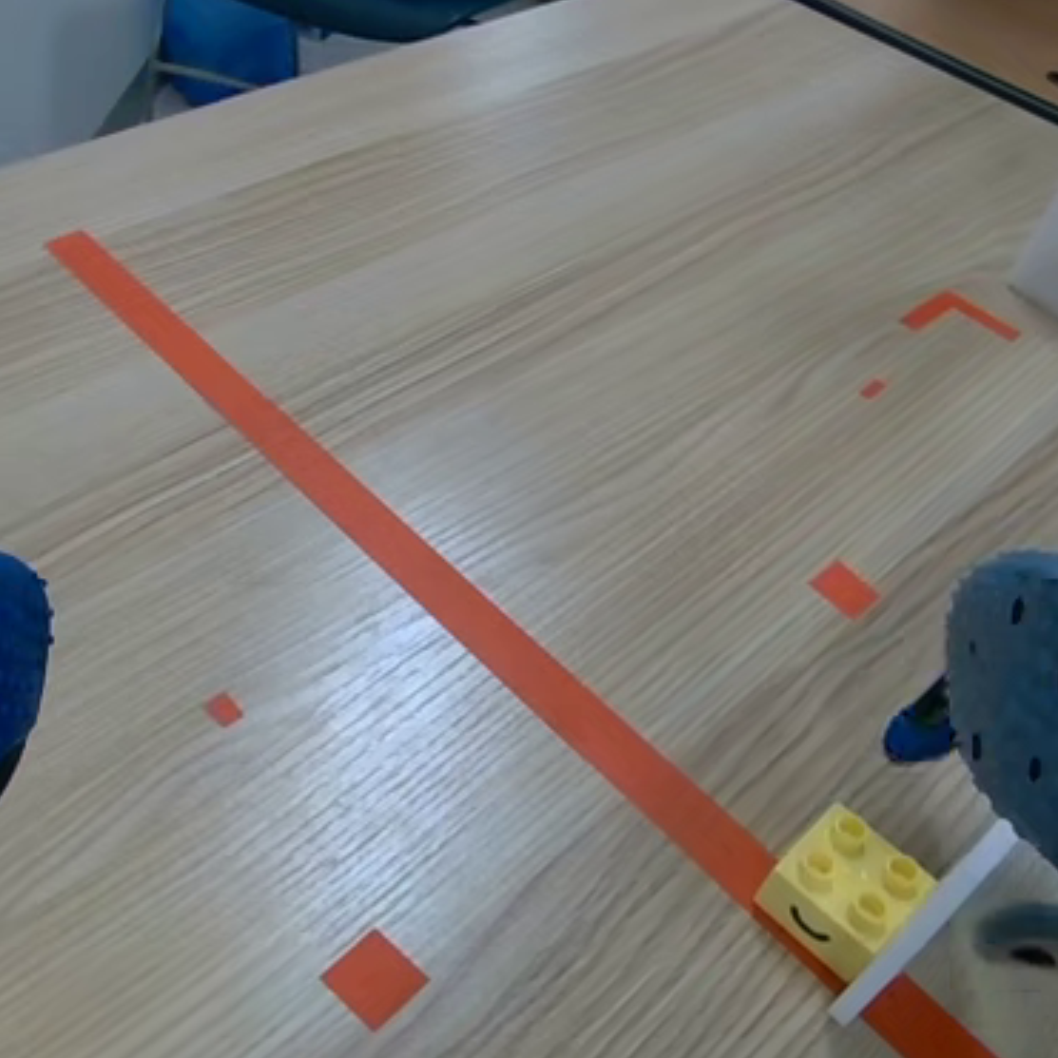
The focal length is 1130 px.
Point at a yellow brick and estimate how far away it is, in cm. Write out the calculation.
Pixel: (842, 888)
Edges: (799, 939), (886, 842)
Size in the image = sqrt((886 - 799)^2 + (939 - 842)^2) = 130 px
True size ≈ 3.5 cm
Depth = focal length * true size / size in the image = 1130 * 3.5 / 130 = 30.4 cm
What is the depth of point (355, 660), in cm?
34.7
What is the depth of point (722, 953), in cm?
29.7
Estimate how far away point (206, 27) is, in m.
1.630
